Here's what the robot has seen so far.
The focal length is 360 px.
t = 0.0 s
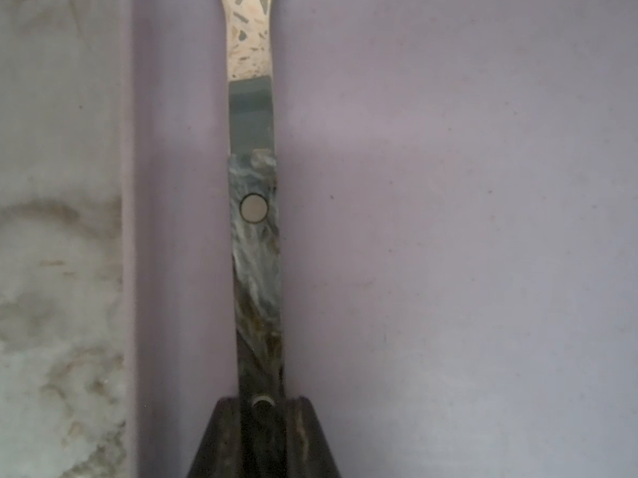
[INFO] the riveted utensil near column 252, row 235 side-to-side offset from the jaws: 0.4 cm to the left.
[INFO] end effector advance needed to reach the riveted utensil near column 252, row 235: 1.2 cm.
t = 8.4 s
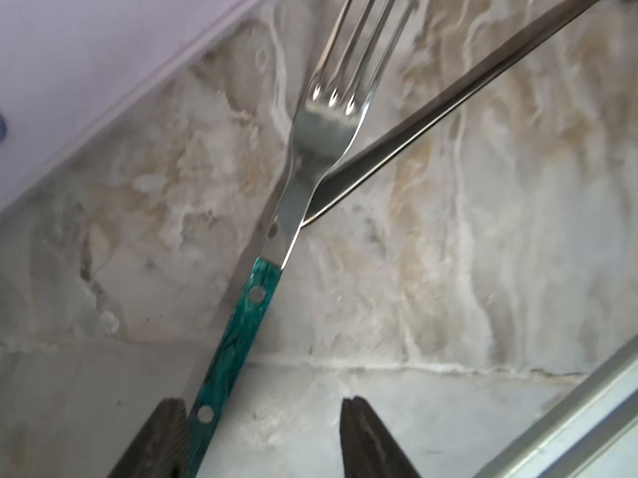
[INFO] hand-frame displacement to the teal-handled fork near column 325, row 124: 2.2 cm to the right, then 5.1 cm up, then 8.1 cm forward.
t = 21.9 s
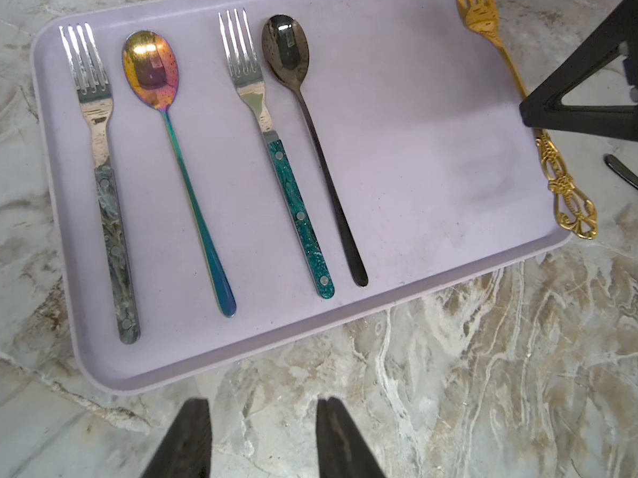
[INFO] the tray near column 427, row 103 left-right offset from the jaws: 13.4 cm to the right.
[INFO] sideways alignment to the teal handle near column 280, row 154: 0.8 cm to the right.
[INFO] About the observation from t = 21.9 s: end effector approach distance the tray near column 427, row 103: 24.6 cm.
